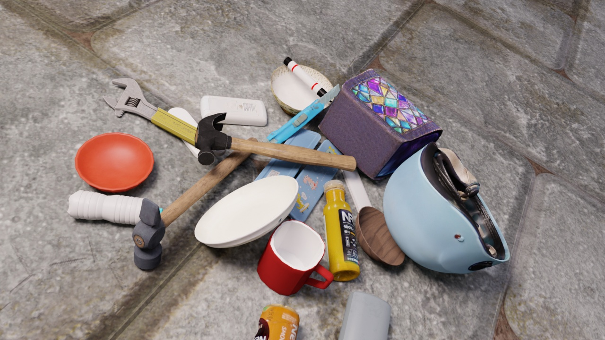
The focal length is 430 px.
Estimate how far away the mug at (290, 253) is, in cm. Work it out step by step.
Edge pixels: (257, 273), (332, 273)
True size parallel to the image plane ≈ 11.8 cm
Size in pixels = 332 - 257 = 75 px
Depth = focal length × true size / size in pixels = 430 × 11.8 / 75 = 67.7 cm
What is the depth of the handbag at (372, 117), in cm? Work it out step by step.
Edge pixels: (341, 87), (415, 153)
True size parallel to the image plane ≈ 21.1 cm
Size in pixels = √((415 - 341)² + (153 - 87)²) = 99 px
Depth = focal length × true size / size in pixels = 430 × 21.1 / 99 = 91.6 cm
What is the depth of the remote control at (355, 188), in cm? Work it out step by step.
Edge pixels: (343, 170), (359, 210)
True size parallel to the image plane ≈ 8.8 cm
Size in pixels = √((359 - 343)² + (210 - 170)²) = 43 px
Depth = focal length × true size / size in pixels = 430 × 8.8 / 43 = 88.0 cm
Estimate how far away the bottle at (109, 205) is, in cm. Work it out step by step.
Edge pixels: (68, 203), (140, 211)
True size parallel to the image plane ≈ 11.6 cm
Size in pixels = √((140 - 68)² + (211 - 203)²) = 72 px
Depth = focal length × true size / size in pixels = 430 × 11.6 / 72 = 69.3 cm
